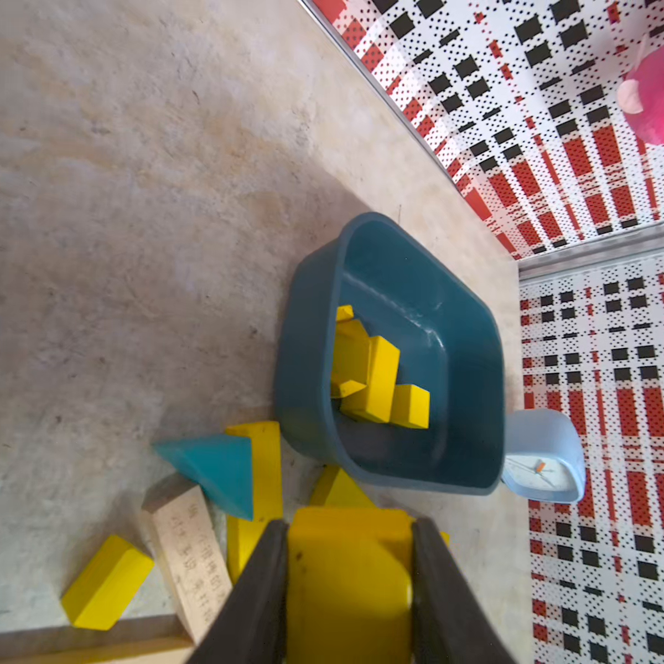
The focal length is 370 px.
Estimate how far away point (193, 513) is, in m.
0.187
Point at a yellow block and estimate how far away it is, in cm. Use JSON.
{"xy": [104, 589], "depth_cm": 14.9}
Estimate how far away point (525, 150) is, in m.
0.519
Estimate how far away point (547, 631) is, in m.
0.574
